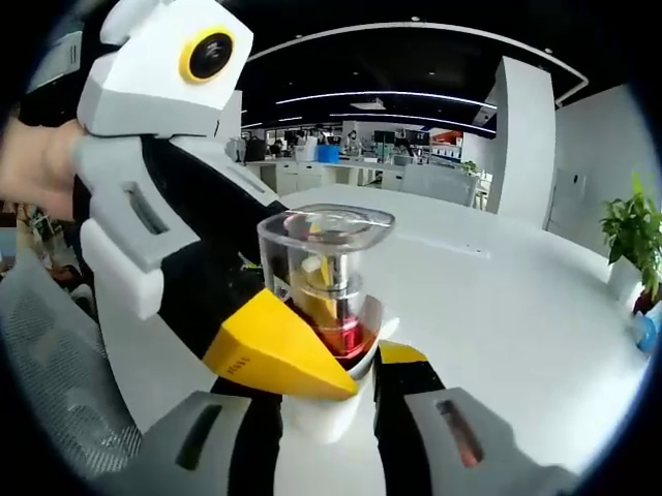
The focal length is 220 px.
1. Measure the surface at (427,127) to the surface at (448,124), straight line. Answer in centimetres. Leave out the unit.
60
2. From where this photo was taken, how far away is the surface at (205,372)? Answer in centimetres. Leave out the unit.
16
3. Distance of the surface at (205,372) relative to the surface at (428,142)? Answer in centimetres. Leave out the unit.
528
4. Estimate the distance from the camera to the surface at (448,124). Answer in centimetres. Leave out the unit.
444
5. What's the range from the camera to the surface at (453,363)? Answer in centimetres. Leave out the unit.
18
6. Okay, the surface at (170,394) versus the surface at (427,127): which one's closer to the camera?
surface at (170,394)
